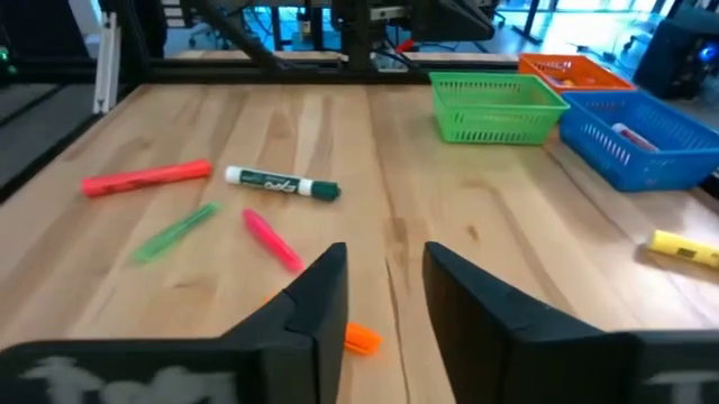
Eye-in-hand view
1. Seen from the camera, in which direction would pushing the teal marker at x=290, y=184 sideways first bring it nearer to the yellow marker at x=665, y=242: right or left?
Right.
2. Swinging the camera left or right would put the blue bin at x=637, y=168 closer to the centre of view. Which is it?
Right.
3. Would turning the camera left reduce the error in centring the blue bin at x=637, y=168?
No.
